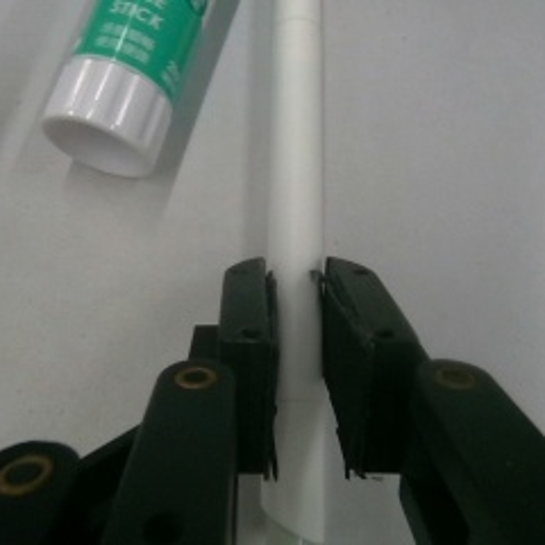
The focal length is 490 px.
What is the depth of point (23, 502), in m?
0.052
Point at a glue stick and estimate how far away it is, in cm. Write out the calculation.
Pixel: (128, 69)
Endpoints: (71, 58), (176, 93)
Apparent size = √((176 - 71)² + (93 - 58)²) = 111 px
Actual size ≈ 2.2 cm
Distance from the camera = focal length · actual size / apparent size = 490 · 2.2 / 111 = 9.7 cm
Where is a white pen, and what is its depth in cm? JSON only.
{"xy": [296, 171], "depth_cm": 10.1}
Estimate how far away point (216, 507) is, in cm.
4.8
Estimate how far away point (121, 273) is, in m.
0.113
